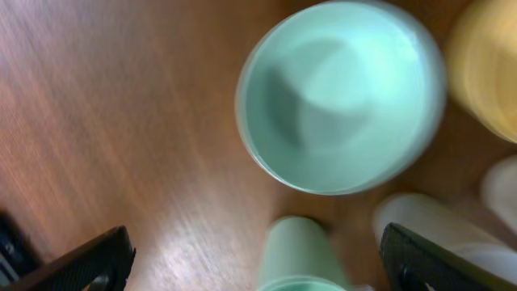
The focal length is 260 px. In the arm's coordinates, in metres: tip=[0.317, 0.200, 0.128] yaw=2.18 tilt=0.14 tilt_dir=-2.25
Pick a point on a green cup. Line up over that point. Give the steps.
Green cup: at (300, 267)
Spot straight below the gripper: (264, 142)
Error right in the image ≈ 0.027 m
Error up in the image ≈ -0.069 m
Image right, in the arm's axes = (cos(yaw), sin(yaw)) = (cos(2.18), sin(2.18)) = (-0.572, 0.820)
Image up, in the arm's axes = (-sin(yaw), cos(yaw)) = (-0.820, -0.572)
Move = error right × image right + error up × image up = 0.027 × (-0.572, 0.820) + (-0.069) × (-0.820, -0.572) = (0.041, 0.062) m
New position = tip + move = (0.317, 0.200) + (0.041, 0.062) = (0.358, 0.262) m
Length of the move = √(0.041² + 0.062²) = 0.074 m
Lined up already (within 0.02 m)? 0.074 ≥ 0.02, so no
